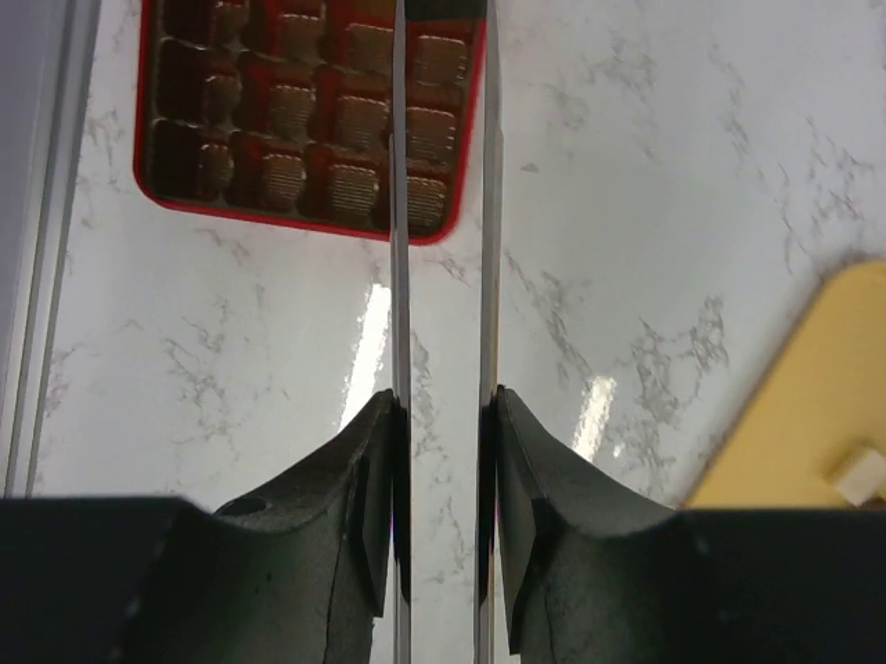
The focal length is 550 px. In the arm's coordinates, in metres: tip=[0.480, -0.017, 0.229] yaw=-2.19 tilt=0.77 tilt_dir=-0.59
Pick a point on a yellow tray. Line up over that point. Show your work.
Yellow tray: at (817, 407)
Where the gripper would land: (459, 327)
Offset right in the picture: about 0.242 m
Offset up in the picture: about -0.056 m
Picture right, in the arm's axes = (cos(yaw), sin(yaw)) = (cos(-2.19), sin(-2.19)) = (-0.580, -0.814)
Picture up, in the arm's axes = (-sin(yaw), cos(yaw)) = (0.814, -0.580)
Move = offset right * picture right + offset up * picture up = 0.242 * (-0.580, -0.814) + (-0.056) * (0.814, -0.580) = (-0.186, -0.165) m
Goal = tip + move = (0.480, -0.017) + (-0.186, -0.165) = (0.294, -0.182) m
Distance to move = sqrt((-0.186)^2 + (-0.165)^2) = 0.249 m
Already lined up (within 0.02 m)? 0.249 >= 0.02, so no
